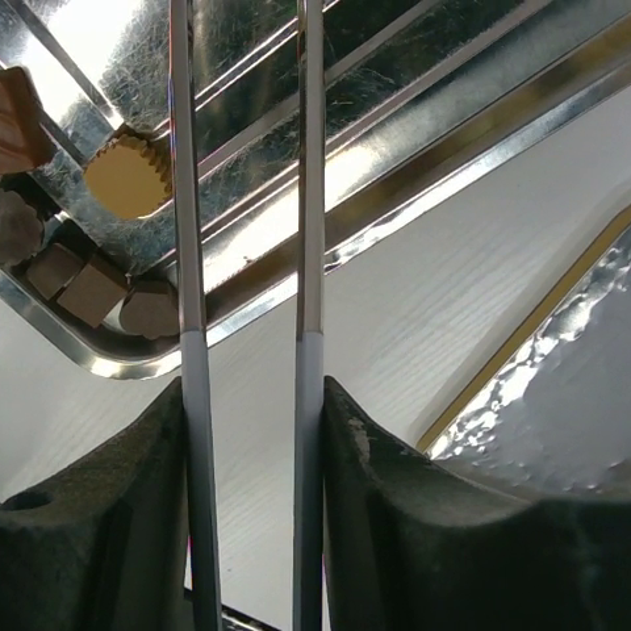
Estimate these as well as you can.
Query: Moving the dark chunk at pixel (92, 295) away from the photo's centre by pushing: which side is the pusher on, right or left?
Result: Right
Query: Quick one, camera's view: which side of the dark chunk is closer to the gripper, left or right?
Result: Right
